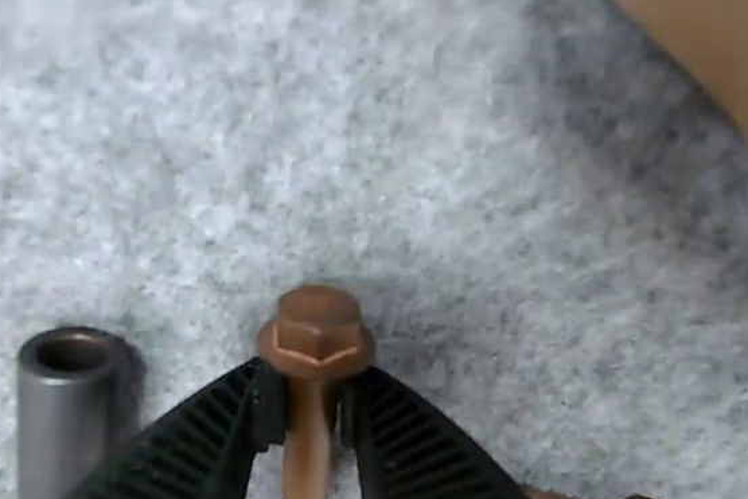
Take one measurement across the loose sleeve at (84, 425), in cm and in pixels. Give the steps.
Physical span: about 2.4 cm
Endpoints: (18, 425), (135, 425)
Span in the image = 135 - 18 = 117 px
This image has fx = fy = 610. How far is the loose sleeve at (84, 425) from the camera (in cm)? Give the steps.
Distance = focal length * physical span / span in the image = 610 * 2.4 / 117 = 12.5 cm
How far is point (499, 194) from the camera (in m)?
0.12
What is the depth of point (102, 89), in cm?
10.6
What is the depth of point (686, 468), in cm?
13.8
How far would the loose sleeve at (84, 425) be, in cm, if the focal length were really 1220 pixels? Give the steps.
Distance = focal length * physical span / span in the image = 1220 * 2.4 / 117 = 25.0 cm
